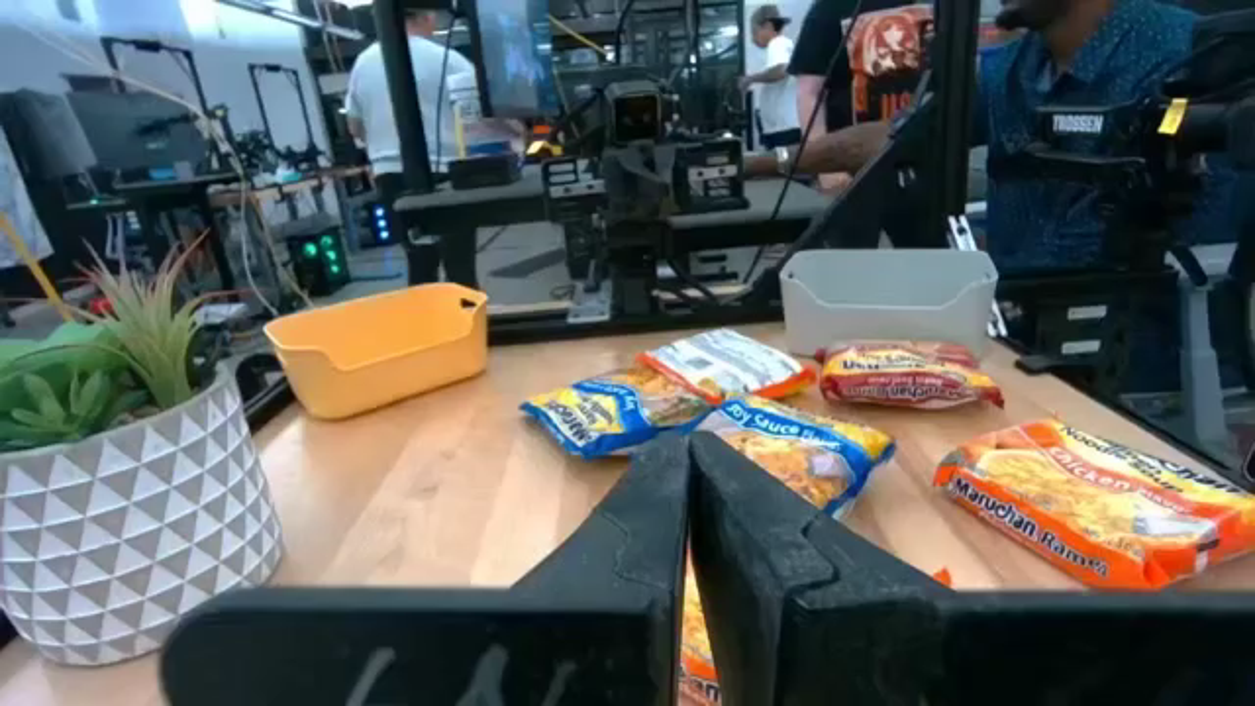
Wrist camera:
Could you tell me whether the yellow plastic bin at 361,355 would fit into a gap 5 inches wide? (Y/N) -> N.
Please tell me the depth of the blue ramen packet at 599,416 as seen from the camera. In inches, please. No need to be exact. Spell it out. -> Nineteen inches.
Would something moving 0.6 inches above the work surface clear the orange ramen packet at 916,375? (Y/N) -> N.
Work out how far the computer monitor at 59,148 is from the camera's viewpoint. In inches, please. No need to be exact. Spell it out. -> One hundred fifty-eight inches.
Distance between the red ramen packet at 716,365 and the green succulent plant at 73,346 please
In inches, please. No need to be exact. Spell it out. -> Seventeen inches.
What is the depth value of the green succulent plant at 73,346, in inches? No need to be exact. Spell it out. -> Twelve inches.
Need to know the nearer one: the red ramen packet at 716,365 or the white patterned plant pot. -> The white patterned plant pot.
